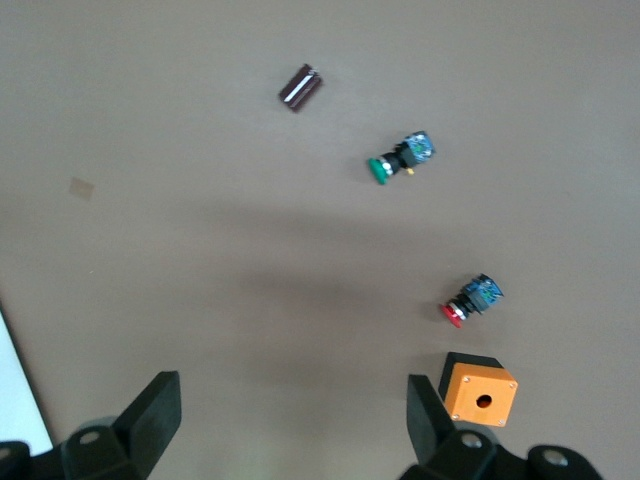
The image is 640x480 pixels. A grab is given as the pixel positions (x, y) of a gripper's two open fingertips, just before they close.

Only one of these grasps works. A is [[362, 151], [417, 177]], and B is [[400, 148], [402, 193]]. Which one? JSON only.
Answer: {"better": "A", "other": "finger_hits_object"}

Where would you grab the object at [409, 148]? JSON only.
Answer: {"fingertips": [[389, 138], [411, 180]]}

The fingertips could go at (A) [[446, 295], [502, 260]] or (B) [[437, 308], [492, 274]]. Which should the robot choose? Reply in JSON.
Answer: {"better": "B", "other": "slips"}

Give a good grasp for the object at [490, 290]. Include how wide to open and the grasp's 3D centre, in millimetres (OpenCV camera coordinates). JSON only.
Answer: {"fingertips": [[458, 276], [491, 312]], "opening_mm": 75, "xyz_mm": [215, 75, 543]}

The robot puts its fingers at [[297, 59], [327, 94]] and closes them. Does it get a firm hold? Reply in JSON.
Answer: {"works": true}

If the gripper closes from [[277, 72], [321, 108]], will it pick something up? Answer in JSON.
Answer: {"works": true}

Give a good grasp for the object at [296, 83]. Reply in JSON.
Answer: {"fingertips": [[285, 75], [315, 103]]}

